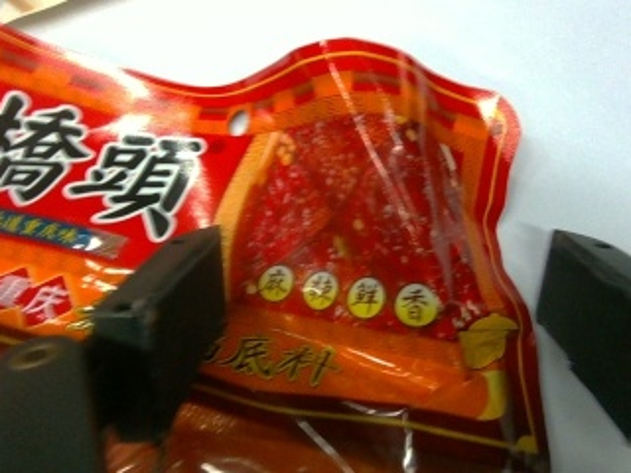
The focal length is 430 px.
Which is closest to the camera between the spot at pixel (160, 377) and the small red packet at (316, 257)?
The spot at pixel (160, 377)

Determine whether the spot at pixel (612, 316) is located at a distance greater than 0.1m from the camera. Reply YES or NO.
NO

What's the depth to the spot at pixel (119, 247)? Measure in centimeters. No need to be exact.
9cm

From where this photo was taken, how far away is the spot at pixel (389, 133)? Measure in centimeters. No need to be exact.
10cm

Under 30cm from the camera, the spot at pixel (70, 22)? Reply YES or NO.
YES

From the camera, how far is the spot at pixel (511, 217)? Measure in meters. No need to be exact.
0.11m

